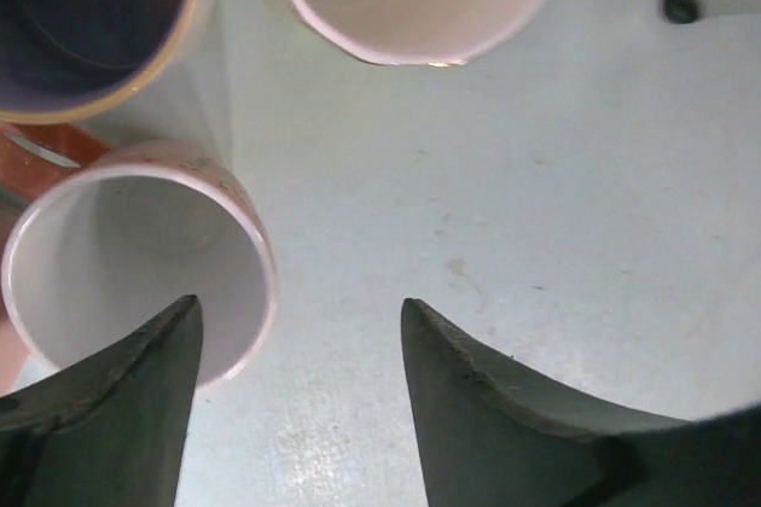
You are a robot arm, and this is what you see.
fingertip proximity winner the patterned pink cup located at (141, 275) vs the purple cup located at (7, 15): The patterned pink cup
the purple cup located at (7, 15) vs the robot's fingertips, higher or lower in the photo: Higher
